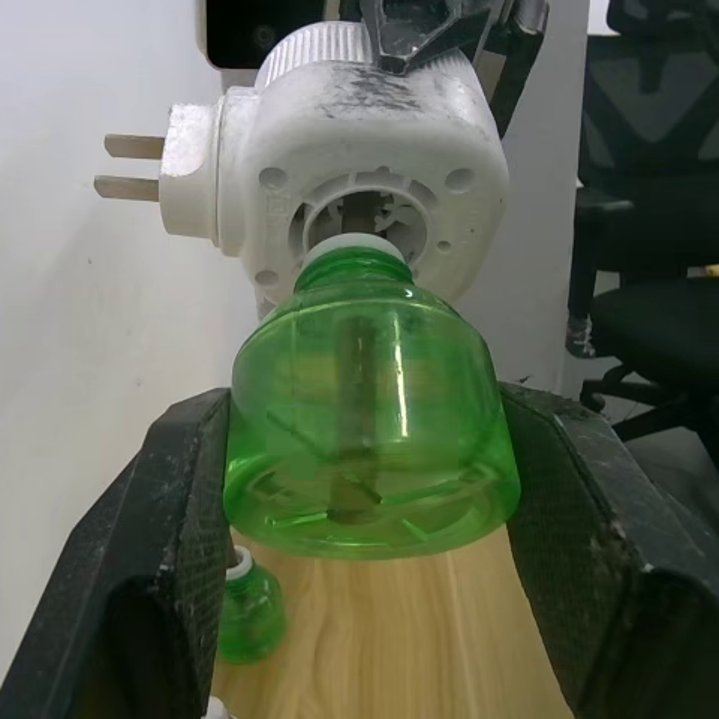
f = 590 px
In the real world, how wide is the green bottle at pixel (369, 442)? Roughly is fine.
4 cm
Looking at this photo, what's the depth of the green bottle at pixel (369, 442)?
A: 8 cm B: 17 cm
A
